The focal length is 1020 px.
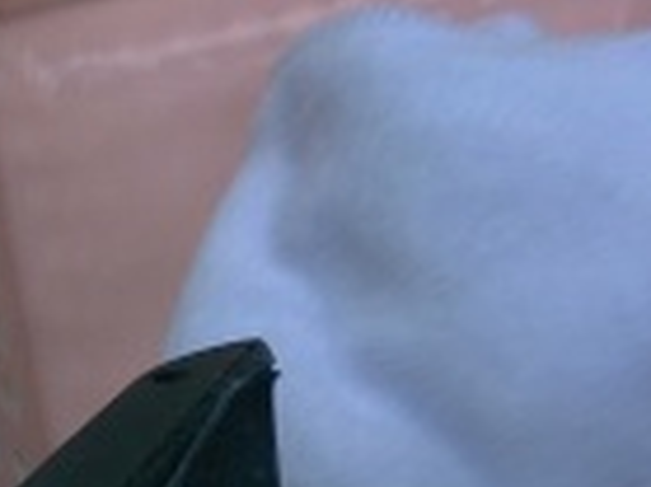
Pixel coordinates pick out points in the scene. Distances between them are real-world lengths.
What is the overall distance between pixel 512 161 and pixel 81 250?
0.105 meters

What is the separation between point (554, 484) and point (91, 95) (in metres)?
0.152

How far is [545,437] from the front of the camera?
176mm

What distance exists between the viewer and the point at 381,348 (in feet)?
0.629

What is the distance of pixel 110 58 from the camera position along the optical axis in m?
0.272

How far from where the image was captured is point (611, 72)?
19.3 cm

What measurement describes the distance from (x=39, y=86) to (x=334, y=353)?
0.115 meters

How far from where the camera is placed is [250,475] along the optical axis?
93 mm

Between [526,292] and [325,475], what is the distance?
0.160 ft

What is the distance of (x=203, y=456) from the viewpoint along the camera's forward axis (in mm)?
85

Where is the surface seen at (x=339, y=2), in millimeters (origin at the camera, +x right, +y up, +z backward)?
(5, 62, -276)

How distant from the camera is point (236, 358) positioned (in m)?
0.098

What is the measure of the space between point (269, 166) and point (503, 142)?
0.056 meters

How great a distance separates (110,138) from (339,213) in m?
0.079

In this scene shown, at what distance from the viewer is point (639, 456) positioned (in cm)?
17.7

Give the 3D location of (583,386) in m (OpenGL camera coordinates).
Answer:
(0.046, -0.025, -0.175)

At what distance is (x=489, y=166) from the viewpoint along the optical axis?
18.9 centimetres

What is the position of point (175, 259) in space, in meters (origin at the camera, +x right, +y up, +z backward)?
(-0.032, -0.004, -0.242)
